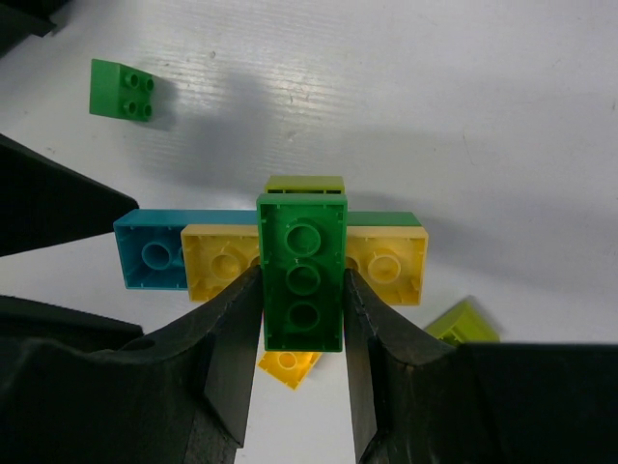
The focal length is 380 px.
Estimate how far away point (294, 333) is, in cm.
15.2
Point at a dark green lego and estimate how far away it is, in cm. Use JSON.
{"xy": [302, 271], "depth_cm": 14.3}
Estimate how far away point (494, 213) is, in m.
0.227
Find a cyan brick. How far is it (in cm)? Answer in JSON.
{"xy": [150, 251], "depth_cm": 16.3}
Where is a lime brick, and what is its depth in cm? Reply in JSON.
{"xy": [304, 182], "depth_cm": 15.6}
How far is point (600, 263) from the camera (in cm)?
22.3
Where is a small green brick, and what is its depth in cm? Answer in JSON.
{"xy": [121, 89], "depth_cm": 22.2}
